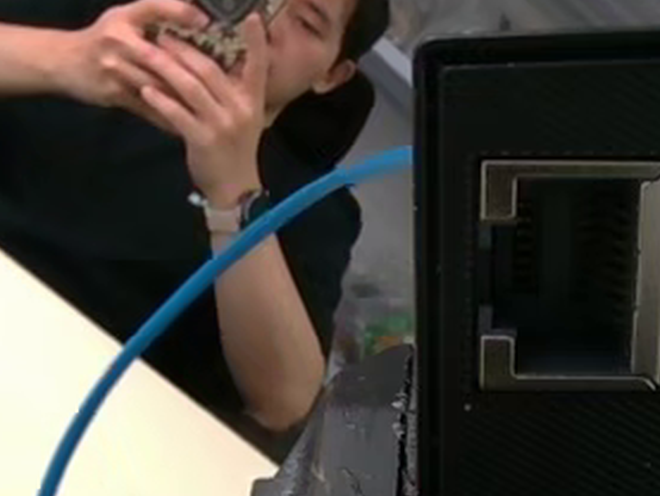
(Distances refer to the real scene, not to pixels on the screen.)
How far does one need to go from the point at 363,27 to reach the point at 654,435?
1112mm

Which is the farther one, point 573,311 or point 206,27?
point 206,27

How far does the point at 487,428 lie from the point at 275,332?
2.859 ft

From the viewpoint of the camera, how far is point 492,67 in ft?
0.208

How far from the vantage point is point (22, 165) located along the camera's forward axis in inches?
37.15

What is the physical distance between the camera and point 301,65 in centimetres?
108.4

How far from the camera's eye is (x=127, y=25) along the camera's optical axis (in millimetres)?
801

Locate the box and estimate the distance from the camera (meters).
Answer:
(580, 418), 0.062 meters

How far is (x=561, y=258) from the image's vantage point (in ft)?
0.213

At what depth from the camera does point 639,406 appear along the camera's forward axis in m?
0.062

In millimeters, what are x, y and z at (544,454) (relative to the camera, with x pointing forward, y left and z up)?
(63, -15, -14)

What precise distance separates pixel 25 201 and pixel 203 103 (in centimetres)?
25.2

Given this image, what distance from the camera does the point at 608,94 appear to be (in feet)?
0.204

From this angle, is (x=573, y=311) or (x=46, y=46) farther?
(x=46, y=46)

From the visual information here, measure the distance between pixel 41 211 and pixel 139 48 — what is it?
22.6 cm

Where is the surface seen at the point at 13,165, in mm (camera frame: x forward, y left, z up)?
(944, 303, 78)

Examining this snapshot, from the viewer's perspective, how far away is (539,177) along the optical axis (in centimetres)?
6.3
